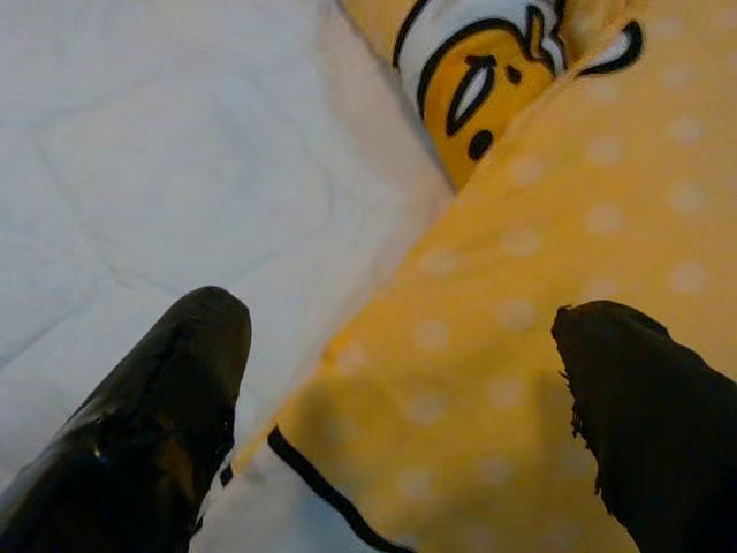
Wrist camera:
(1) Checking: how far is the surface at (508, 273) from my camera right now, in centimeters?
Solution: 15.4 cm
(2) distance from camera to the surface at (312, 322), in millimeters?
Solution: 181 mm
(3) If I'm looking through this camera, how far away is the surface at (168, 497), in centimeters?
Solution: 6.4 cm
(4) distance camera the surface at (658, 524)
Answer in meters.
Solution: 0.069 m
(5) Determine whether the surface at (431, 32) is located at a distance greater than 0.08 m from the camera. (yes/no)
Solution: yes
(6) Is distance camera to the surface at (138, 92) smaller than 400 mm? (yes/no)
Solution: yes
